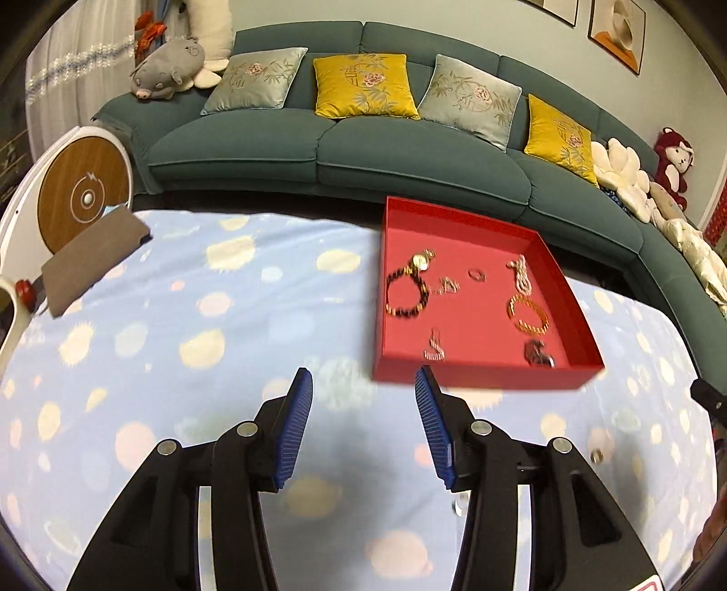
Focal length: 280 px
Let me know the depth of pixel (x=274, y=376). 22.4cm.
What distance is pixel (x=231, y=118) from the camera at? 80.6cm.
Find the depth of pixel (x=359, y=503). 16.5cm.
